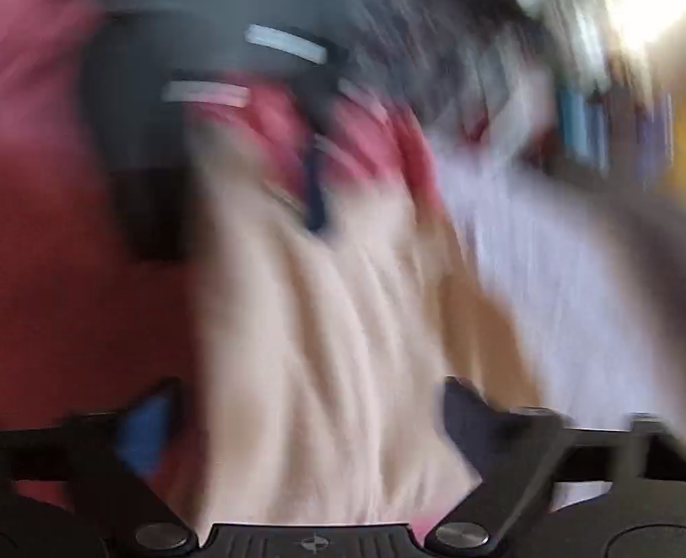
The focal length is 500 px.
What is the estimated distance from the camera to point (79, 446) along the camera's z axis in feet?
0.245

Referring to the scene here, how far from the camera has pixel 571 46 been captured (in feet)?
4.728

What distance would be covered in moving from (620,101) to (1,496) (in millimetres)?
1978

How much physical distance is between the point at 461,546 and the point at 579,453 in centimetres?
3.4

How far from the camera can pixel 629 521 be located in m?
0.055

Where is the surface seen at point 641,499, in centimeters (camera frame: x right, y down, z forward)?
(4.3, 3.1, 5.9)

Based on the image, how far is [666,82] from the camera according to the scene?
164.8cm

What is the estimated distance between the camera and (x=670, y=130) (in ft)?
5.486

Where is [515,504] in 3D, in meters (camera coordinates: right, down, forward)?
(0.024, 0.031, 0.064)

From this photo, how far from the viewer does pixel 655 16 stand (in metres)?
1.669

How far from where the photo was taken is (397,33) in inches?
50.43

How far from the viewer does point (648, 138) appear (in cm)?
163.8

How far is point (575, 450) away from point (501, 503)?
22 millimetres

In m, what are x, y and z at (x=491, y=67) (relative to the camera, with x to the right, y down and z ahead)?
(0.452, -0.628, 1.405)

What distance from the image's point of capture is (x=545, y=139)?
1.644m

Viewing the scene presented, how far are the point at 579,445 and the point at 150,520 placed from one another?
6.8cm

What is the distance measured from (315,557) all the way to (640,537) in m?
0.042
